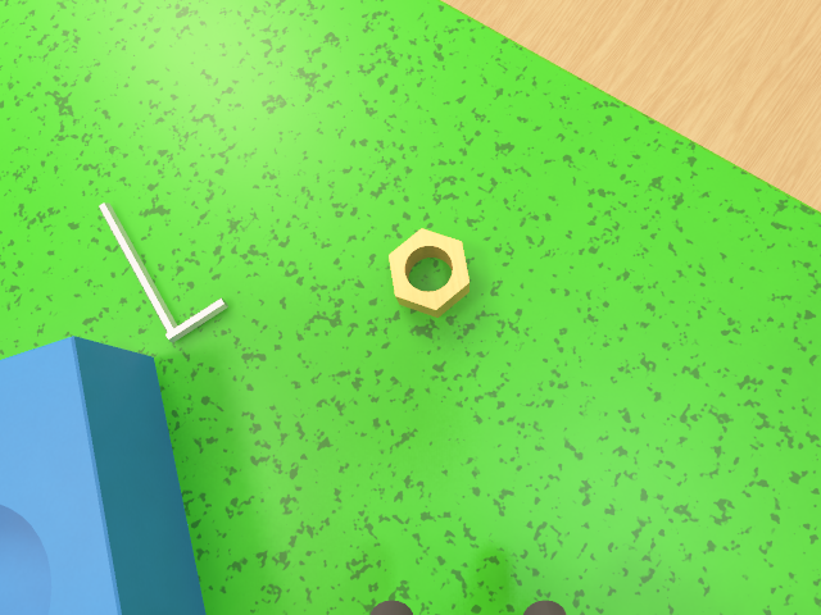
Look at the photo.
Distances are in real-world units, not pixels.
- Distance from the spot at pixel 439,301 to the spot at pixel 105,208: 0.102 m
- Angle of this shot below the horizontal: 76°
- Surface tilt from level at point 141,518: 90°
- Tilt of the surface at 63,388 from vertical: 90°
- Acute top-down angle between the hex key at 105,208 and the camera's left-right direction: 57°
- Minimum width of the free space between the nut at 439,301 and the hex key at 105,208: 0.047 m
